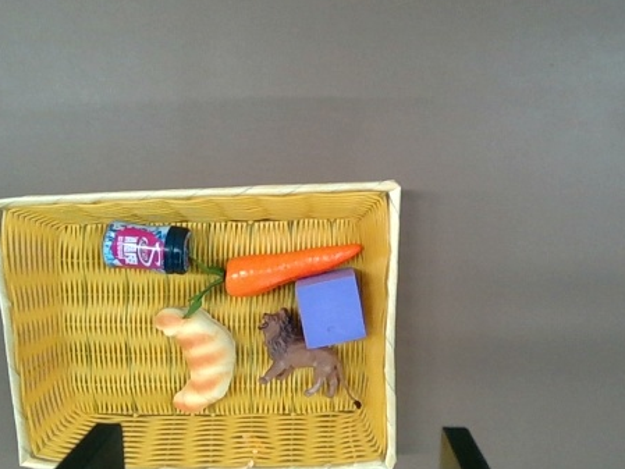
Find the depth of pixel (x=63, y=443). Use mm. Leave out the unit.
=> 578
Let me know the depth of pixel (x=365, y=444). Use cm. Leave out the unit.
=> 55.3
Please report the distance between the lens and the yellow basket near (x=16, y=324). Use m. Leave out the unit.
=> 0.539
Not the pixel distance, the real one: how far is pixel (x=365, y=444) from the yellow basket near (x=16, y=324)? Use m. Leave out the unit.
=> 0.373
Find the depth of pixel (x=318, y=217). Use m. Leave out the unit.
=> 0.560
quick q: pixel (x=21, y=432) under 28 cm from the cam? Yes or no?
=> no
